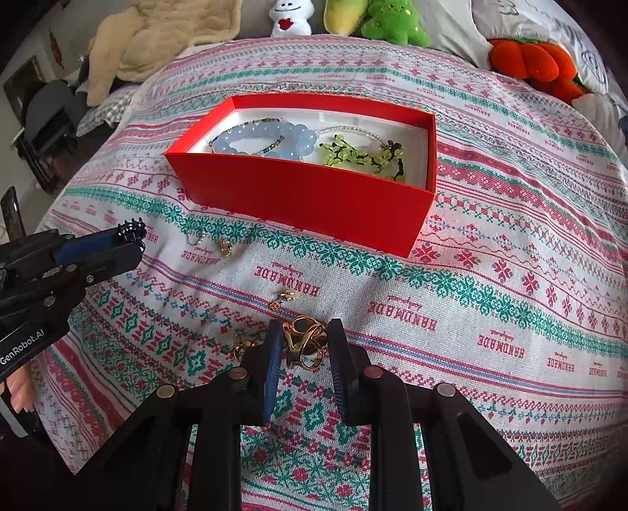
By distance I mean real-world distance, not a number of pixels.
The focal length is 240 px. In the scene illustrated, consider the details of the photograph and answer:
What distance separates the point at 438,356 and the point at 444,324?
0.060 ft

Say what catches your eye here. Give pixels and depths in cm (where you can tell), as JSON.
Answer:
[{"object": "red box", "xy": [314, 197], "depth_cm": 13.1}, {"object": "gold ring", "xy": [307, 344]}]

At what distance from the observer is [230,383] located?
0.236 feet

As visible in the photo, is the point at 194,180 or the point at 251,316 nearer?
the point at 251,316

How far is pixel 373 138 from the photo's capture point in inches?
5.90

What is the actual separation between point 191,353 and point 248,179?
11.1 cm

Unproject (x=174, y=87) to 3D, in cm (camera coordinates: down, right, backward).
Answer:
(-40.0, -29.8, -37.1)

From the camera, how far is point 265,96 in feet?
0.560

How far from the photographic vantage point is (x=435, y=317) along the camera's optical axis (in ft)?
0.394

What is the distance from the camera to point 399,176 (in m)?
0.130

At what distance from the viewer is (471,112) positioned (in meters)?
0.218

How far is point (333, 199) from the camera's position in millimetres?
126

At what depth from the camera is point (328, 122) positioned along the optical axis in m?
0.163

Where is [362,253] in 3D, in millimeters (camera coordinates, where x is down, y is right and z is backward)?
(-7, 33, -142)

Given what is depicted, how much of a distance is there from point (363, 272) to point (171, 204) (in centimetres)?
16.4

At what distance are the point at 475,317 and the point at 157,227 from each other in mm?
242

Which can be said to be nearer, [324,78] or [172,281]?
[172,281]

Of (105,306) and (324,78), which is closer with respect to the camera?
(105,306)
